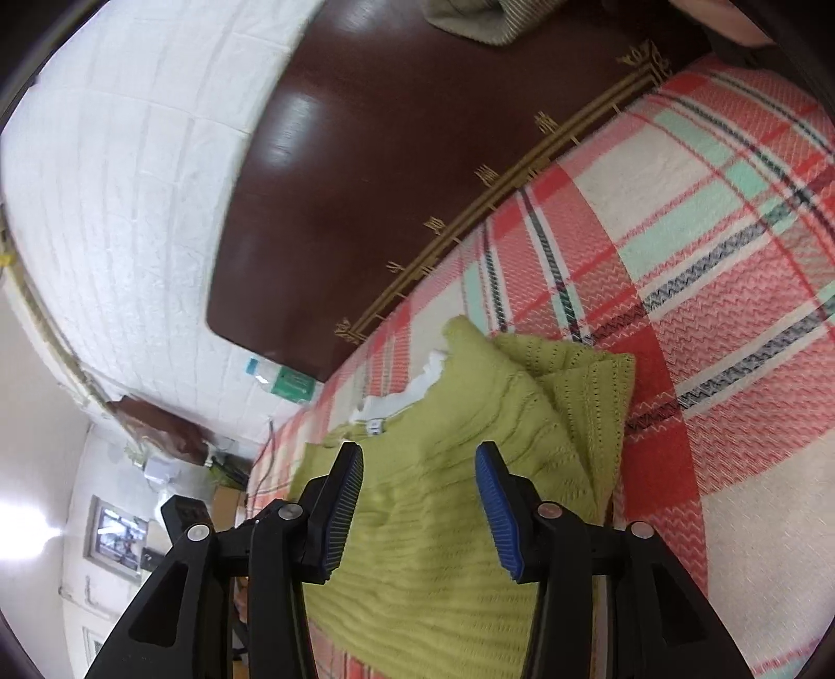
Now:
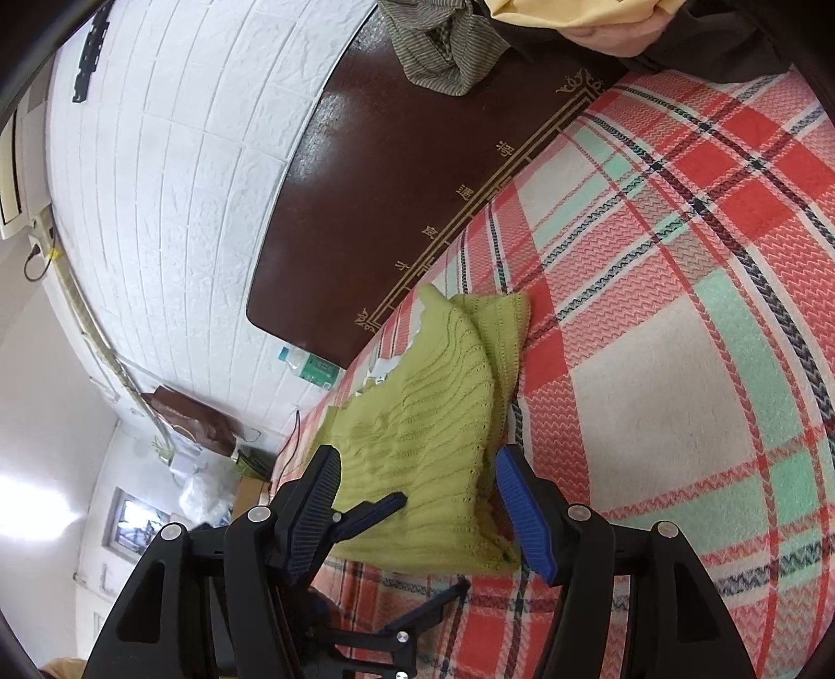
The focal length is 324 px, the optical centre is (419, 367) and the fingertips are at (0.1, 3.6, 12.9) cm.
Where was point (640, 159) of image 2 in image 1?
[776, 178]
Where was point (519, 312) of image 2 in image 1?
[624, 389]
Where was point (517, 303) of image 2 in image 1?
[624, 372]
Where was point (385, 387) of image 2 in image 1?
[384, 443]
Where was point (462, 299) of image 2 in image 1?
[513, 343]
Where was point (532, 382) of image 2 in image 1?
[637, 498]
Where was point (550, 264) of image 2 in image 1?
[659, 306]
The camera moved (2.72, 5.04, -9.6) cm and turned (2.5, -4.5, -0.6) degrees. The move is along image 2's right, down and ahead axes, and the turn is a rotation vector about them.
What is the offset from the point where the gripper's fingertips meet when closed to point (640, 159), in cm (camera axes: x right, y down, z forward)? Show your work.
Match in image 1: (776, 178)
Lens distortion: too large to triangulate
Estimated depth ≈ 13.9 cm
Right of the camera ≈ 14.3 cm
Down from the camera ≈ -13.5 cm
From the fingertips = (right, down, depth) - fingertips = (14.3, -13.5, 13.9) - (0.1, 3.6, 12.9) = (14.2, -17.1, 1.0) cm
Between the fingers? no
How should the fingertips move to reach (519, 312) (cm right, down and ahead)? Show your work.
Match in image 1: (624, 389)
Lens distortion: too large to triangulate
Estimated depth ≈ 20.0 cm
Right of the camera ≈ 6.5 cm
Down from the camera ≈ -3.6 cm
From the fingertips = (right, down, depth) - fingertips = (6.5, -3.6, 20.0) - (0.1, 3.6, 12.9) = (6.4, -7.2, 7.1) cm
Between the fingers? no
